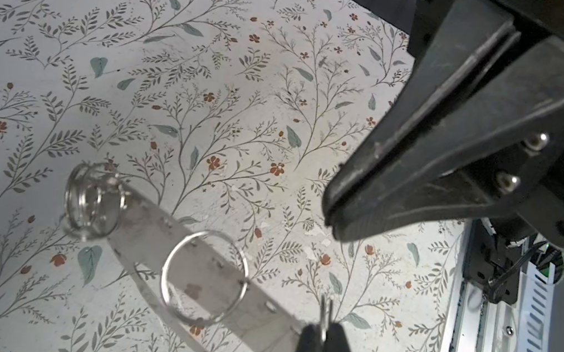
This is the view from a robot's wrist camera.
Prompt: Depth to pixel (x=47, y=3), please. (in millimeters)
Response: Approximately 497 mm.

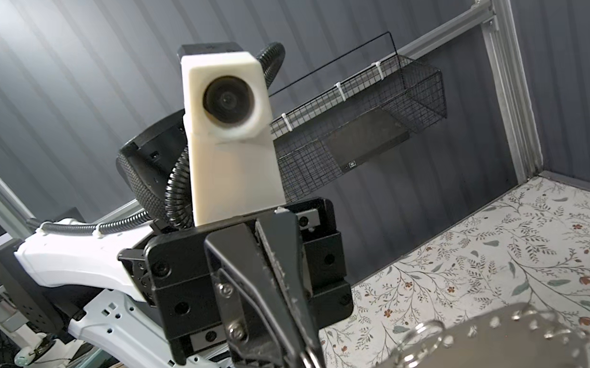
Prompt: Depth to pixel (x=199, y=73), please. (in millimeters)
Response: Approximately 144 mm.

